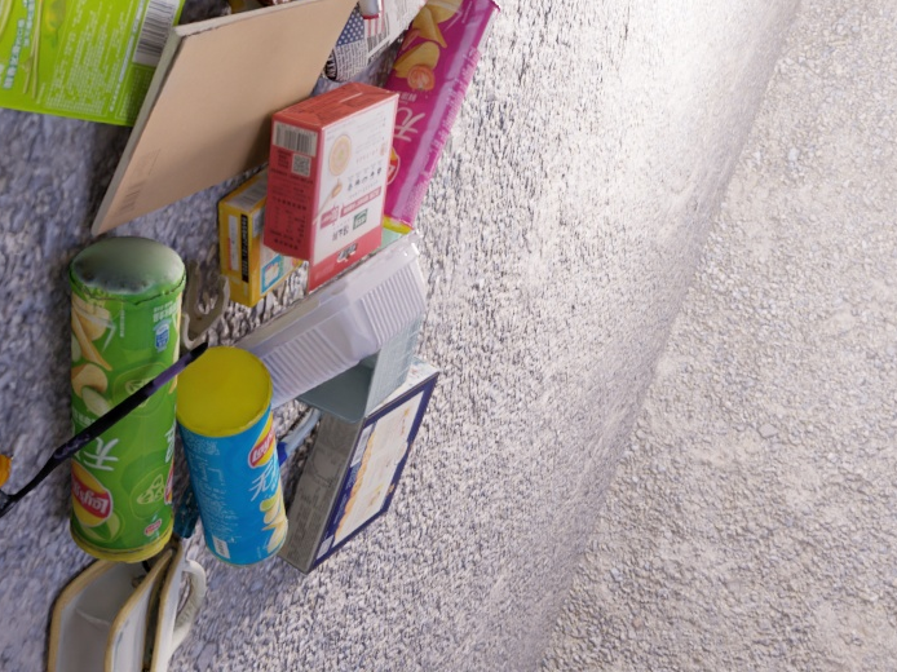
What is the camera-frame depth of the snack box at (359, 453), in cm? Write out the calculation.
Opposite edges: (435, 368), (281, 557)
True span across the line of sight: about 24.4 cm
Span in the image = sqrt((435 - 281)^2 + (557 - 368)^2) = 244 px
Focal length: about 1190 px
Distance = focal length * true span / span in the image = 1190 * 24.4 / 244 = 119.0 cm
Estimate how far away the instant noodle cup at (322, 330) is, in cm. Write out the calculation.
Opposite edges: (242, 348), (417, 236)
True span across the line of sight: about 15.6 cm
Span in the image = sqrt((417 - 242)^2 + (348 - 236)^2) = 208 px
Distance = focal length * true span / span in the image = 1190 * 15.6 / 208 = 89.2 cm
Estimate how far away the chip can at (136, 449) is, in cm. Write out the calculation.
Opposite edges: (126, 236), (126, 560)
True span across the line of sight: about 21.0 cm
Span in the image = 560 - 236 = 324 px
Distance = focal length * true span / span in the image = 1190 * 21.0 / 324 = 77.1 cm
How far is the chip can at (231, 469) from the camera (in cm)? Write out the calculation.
Opposite edges: (219, 346), (241, 565)
True span across the line of sight: about 16.5 cm
Span in the image = sqrt((241 - 219)^2 + (565 - 346)^2) = 220 px
Distance = focal length * true span / span in the image = 1190 * 16.5 / 220 = 89.2 cm
